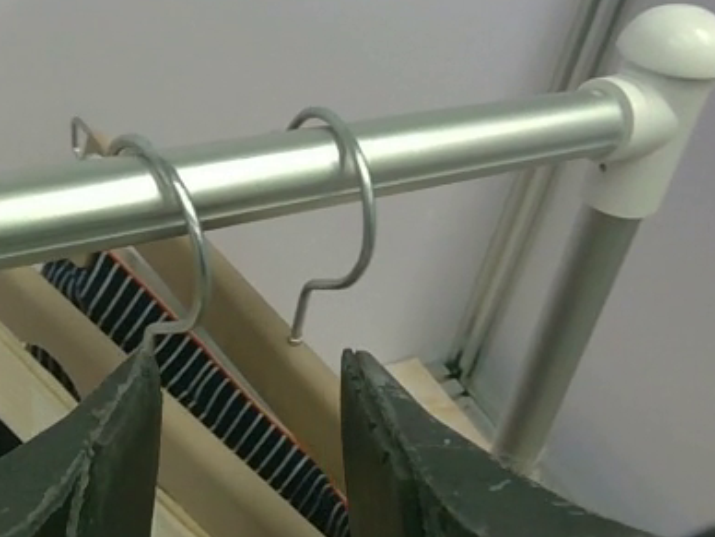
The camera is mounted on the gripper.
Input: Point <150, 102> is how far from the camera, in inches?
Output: About 23 inches.
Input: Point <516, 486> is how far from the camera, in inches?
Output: About 4 inches.
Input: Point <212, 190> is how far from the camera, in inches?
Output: About 7 inches.
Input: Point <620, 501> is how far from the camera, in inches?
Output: About 33 inches.
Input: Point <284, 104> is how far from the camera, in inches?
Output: About 26 inches.
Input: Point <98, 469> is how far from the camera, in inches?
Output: About 3 inches.
